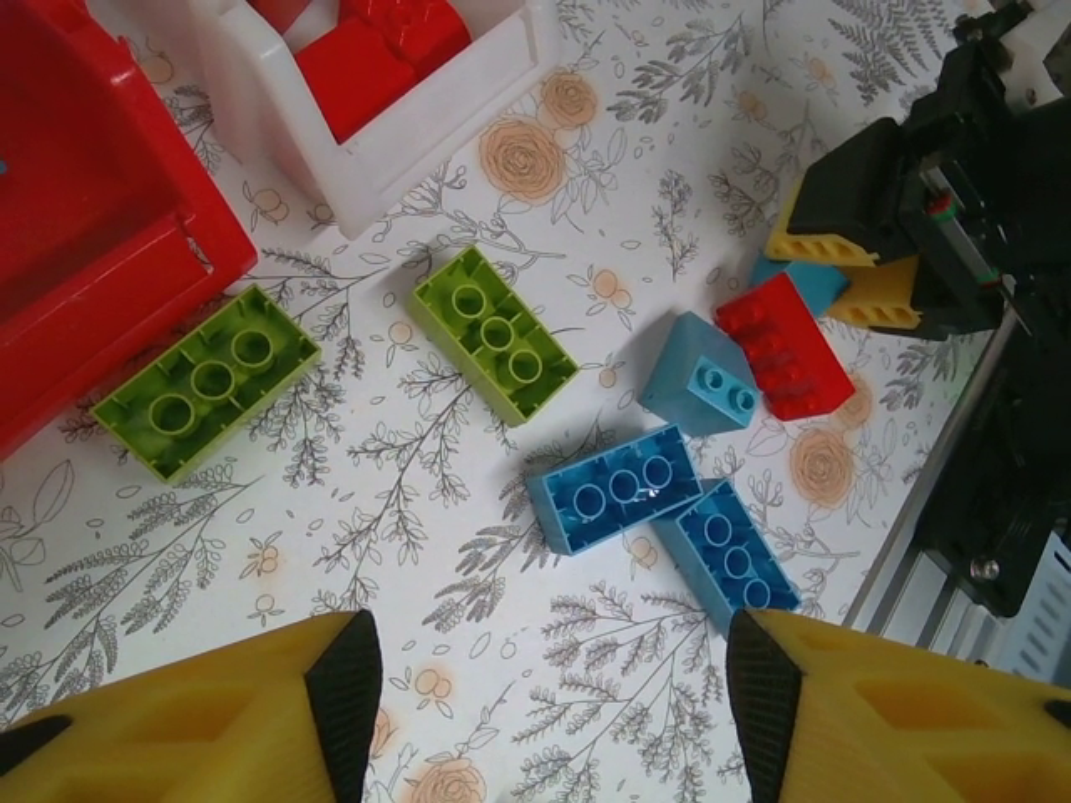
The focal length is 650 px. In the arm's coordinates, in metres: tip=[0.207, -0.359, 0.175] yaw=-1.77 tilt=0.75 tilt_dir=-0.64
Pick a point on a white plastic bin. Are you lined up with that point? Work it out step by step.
White plastic bin: pixel (384, 151)
Going straight down, the gripper lands at: (395, 582)
Error right in the image ≈ -0.015 m
Error up in the image ≈ 0.144 m
Image right, in the arm's axes = (cos(yaw), sin(yaw)) = (cos(-1.77), sin(-1.77)) = (-0.198, -0.980)
Image up, in the arm's axes = (-sin(yaw), cos(yaw)) = (0.980, -0.198)
Move = error right · image right + error up · image up = -0.015 · (-0.198, -0.980) + 0.144 · (0.980, -0.198) = (0.144, -0.014) m
Target = tip + move = (0.207, -0.359) + (0.144, -0.014) = (0.351, -0.373) m
Length of the move = √(0.144² + (-0.014)²) = 0.145 m
Lined up (within 0.02 m)? 0.145 ≥ 0.02, so no
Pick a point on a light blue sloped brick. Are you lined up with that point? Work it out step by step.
Light blue sloped brick: pixel (703, 377)
Going straight down, the gripper lands at: (395, 582)
Error right in the image ≈ 0.107 m
Error up in the image ≈ 0.075 m
Image right, in the arm's axes = (cos(yaw), sin(yaw)) = (cos(-1.77), sin(-1.77)) = (-0.198, -0.980)
Image up, in the arm's axes = (-sin(yaw), cos(yaw)) = (0.980, -0.198)
Move = error right · image right + error up · image up = 0.107 · (-0.198, -0.980) + 0.075 · (0.980, -0.198) = (0.052, -0.120) m
Target = tip + move = (0.207, -0.359) + (0.052, -0.120) = (0.259, -0.479) m
Length of the move = √(0.052² + (-0.120)²) = 0.131 m
Lined up (within 0.02 m)? 0.131 ≥ 0.02, so no
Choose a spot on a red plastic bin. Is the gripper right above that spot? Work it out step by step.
Red plastic bin: pixel (84, 219)
Going straight down, the gripper lands at: (395, 582)
Error right in the image ≈ -0.109 m
Error up in the image ≈ 0.123 m
Image right, in the arm's axes = (cos(yaw), sin(yaw)) = (cos(-1.77), sin(-1.77)) = (-0.198, -0.980)
Image up, in the arm's axes = (-sin(yaw), cos(yaw)) = (0.980, -0.198)
Move = error right · image right + error up · image up = -0.109 · (-0.198, -0.980) + 0.123 · (0.980, -0.198) = (0.142, 0.082) m
Target = tip + move = (0.207, -0.359) + (0.142, 0.082) = (0.349, -0.277) m
Length of the move = √(0.142² + 0.082²) = 0.164 m
Lined up (within 0.02 m)? 0.164 ≥ 0.02, so no
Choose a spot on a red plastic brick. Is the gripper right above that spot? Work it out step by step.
Red plastic brick: pixel (787, 343)
Going straight down, the gripper lands at: (395, 582)
Error right in the image ≈ 0.161 m
Error up in the image ≈ 0.097 m
Image right, in the arm's axes = (cos(yaw), sin(yaw)) = (cos(-1.77), sin(-1.77)) = (-0.198, -0.980)
Image up, in the arm's axes = (-sin(yaw), cos(yaw)) = (0.980, -0.198)
Move = error right · image right + error up · image up = 0.161 · (-0.198, -0.980) + 0.097 · (0.980, -0.198) = (0.063, -0.177) m
Target = tip + move = (0.207, -0.359) + (0.063, -0.177) = (0.270, -0.536) m
Length of the move = √(0.063² + (-0.177)²) = 0.188 m
Lined up (within 0.02 m)? 0.188 ≥ 0.02, so no
